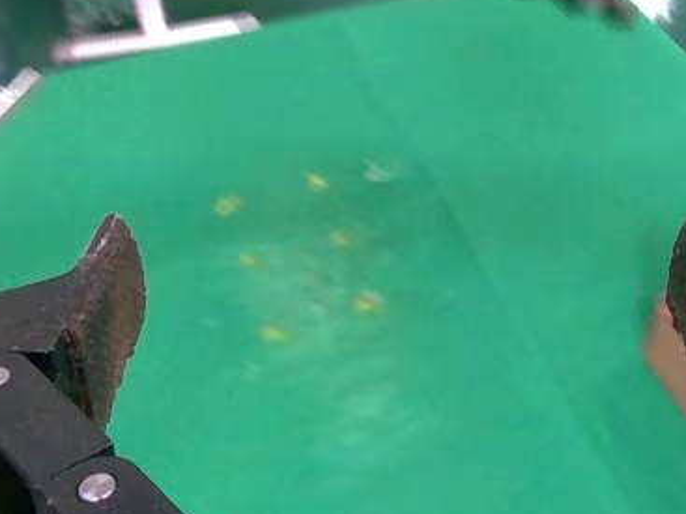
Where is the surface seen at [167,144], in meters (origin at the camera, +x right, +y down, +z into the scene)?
(-0.137, -0.088, 0.634)

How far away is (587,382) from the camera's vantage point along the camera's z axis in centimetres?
47.2

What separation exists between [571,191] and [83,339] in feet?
1.671

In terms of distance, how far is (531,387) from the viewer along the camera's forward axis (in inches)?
18.51

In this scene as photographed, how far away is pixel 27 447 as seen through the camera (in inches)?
3.55

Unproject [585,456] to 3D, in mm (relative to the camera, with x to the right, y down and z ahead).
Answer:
(128, 105, 439)

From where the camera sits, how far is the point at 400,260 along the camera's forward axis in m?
0.540

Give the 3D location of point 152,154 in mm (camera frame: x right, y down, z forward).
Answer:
(-147, -80, 627)

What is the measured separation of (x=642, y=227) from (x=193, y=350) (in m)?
0.309

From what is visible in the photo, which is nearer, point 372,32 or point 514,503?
point 514,503

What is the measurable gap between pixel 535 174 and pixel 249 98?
0.244 m

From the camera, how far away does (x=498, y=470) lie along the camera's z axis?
0.436 m

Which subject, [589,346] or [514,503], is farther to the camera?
[589,346]

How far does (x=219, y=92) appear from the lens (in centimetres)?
68.2

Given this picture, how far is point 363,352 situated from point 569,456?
12.9cm

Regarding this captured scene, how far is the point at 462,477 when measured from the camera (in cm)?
43.3

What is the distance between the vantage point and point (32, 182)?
24.03 inches

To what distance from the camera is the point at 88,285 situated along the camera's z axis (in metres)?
0.124

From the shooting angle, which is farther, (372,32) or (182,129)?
(372,32)

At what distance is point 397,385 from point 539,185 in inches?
7.93

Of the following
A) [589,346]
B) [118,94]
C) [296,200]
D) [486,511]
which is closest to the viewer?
[486,511]

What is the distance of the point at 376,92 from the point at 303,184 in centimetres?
12.7

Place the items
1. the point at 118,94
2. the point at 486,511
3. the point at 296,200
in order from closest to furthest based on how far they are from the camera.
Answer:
the point at 486,511
the point at 296,200
the point at 118,94
